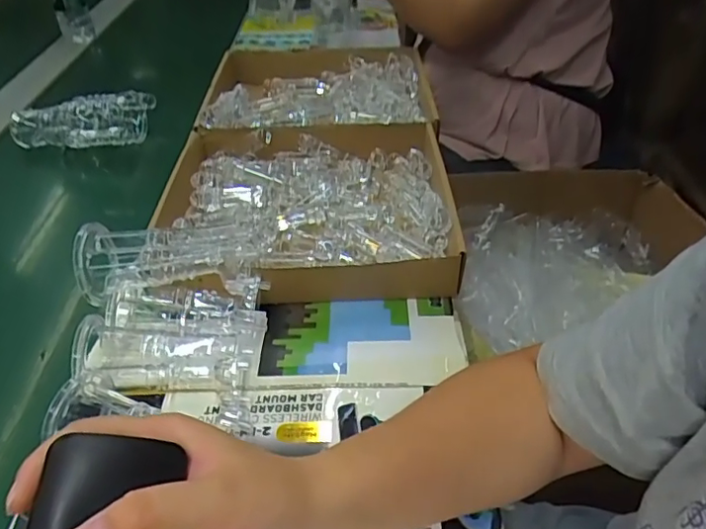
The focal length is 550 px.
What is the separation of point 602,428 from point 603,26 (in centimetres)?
75.8

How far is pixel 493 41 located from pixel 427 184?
12.94 inches

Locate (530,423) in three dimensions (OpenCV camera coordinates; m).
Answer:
(0.116, 0.104, 0.360)

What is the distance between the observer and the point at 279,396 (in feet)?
1.521

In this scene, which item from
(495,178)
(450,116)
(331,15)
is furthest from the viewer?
(331,15)

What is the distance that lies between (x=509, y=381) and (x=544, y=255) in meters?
0.480

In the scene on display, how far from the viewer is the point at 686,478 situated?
0.998 feet

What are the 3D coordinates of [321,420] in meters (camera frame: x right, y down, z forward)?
(-0.025, 0.126, 0.445)

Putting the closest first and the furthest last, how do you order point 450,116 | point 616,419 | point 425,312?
point 616,419
point 425,312
point 450,116

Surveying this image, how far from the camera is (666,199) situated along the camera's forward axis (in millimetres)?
833

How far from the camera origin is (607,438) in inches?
13.27

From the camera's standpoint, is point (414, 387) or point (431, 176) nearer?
point (414, 387)

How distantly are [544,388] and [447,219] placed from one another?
0.210m

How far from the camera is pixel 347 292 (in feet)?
1.748

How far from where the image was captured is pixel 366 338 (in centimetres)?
50.5

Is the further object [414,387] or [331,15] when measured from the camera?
[331,15]

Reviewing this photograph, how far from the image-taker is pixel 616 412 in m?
0.323

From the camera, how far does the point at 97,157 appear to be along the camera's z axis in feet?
2.814

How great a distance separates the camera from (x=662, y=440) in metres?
0.312

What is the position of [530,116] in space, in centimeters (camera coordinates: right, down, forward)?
(29.3, -24.5, 91.2)

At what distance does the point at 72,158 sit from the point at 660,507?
822mm

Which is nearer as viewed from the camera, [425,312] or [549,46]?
[425,312]

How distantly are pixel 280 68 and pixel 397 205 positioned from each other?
50.3 centimetres
